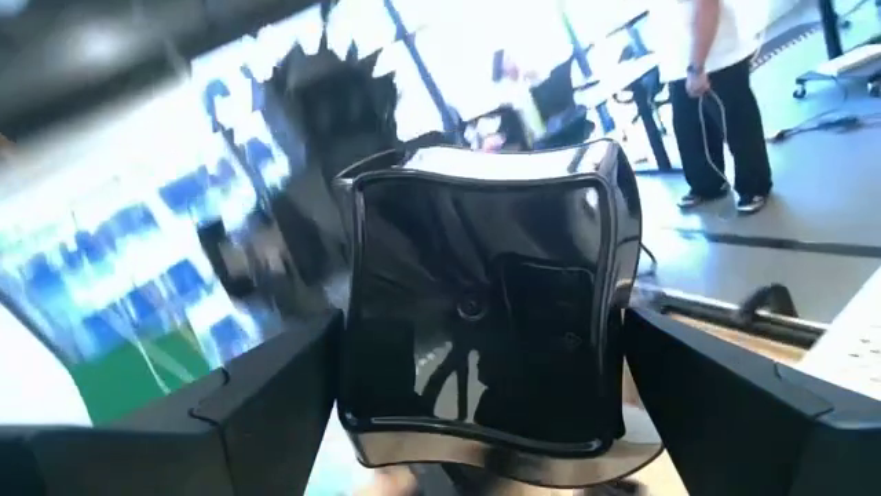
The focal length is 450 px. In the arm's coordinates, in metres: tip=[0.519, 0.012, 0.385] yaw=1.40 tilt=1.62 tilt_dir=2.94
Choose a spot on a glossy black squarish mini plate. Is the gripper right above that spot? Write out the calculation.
Glossy black squarish mini plate: at (481, 288)
Where the gripper would land: (493, 324)
Gap right in the image: about 0.004 m
Gap up in the image: about -0.010 m (as if seen from straight overhead; perspective puts the point's pixel above the landing spot)
Image right, in the arm's axes = (cos(yaw), sin(yaw)) = (cos(1.40), sin(1.40)) = (0.170, 0.985)
Image up, in the arm's axes = (-sin(yaw), cos(yaw)) = (-0.985, 0.170)
Move = gap right * image right + gap up * image up = 0.004 * (0.170, 0.985) + (-0.010) * (-0.985, 0.170) = (0.011, 0.002) m
Goal = tip + move = (0.519, 0.012) + (0.011, 0.002) = (0.530, 0.014) m
Distance to move = sqrt(0.011^2 + 0.002^2) = 0.011 m
Lined up (within 0.02 m)? 0.011 < 0.02, so yes
